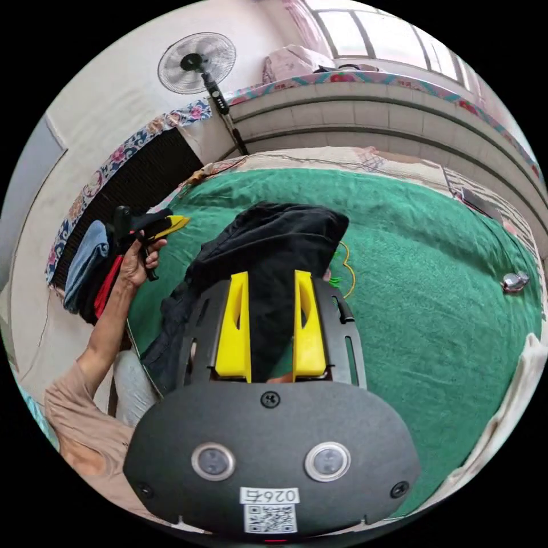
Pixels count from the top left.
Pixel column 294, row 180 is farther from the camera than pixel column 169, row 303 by 77 mm.
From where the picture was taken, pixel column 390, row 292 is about 243 mm away.
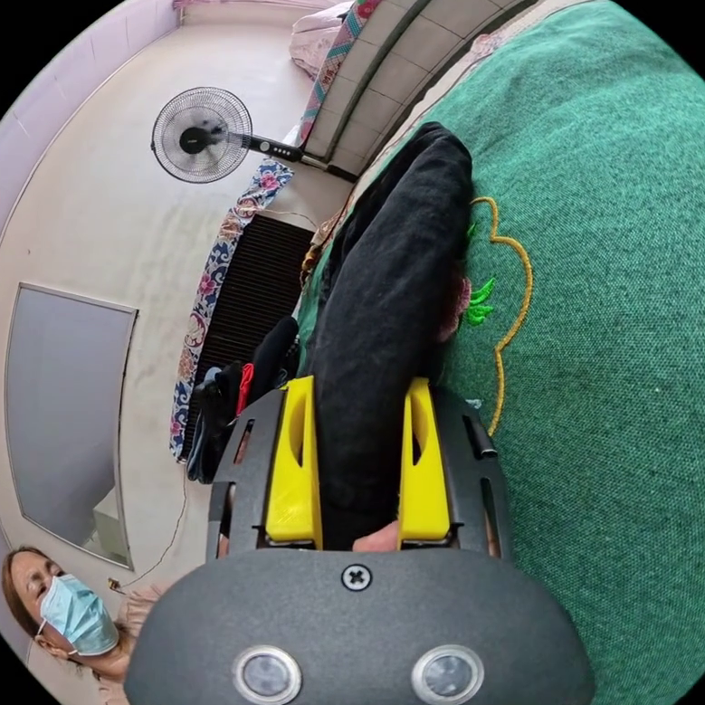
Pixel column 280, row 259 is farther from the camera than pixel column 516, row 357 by 1265 mm.
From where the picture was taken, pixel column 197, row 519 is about 1276 mm away.
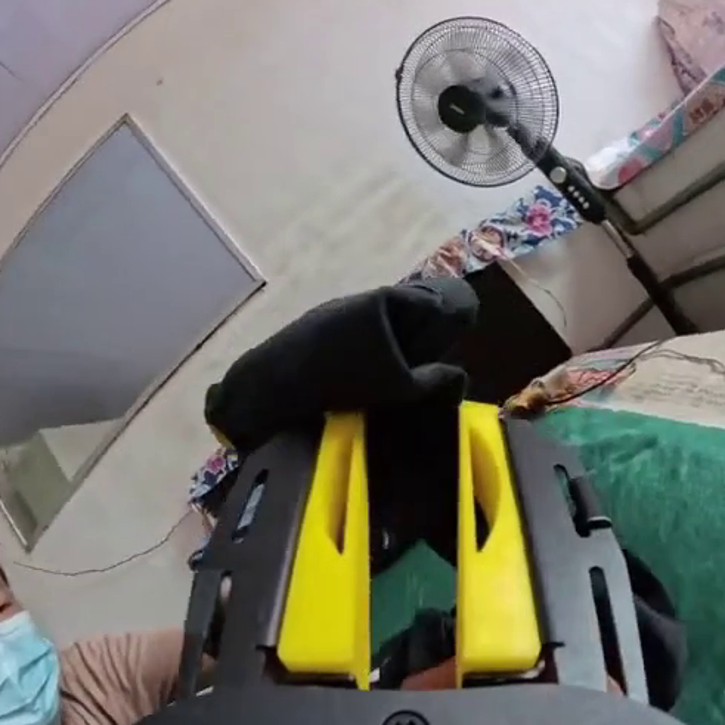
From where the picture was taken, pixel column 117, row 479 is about 1693 mm away.
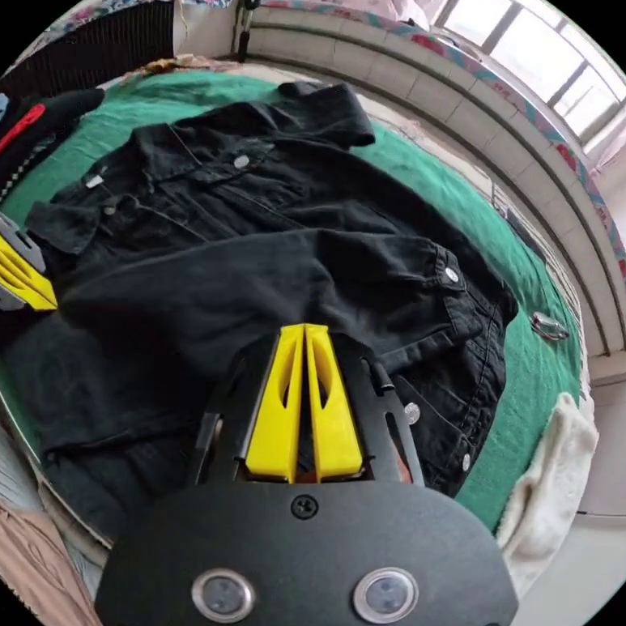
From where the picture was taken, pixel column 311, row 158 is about 288 mm away.
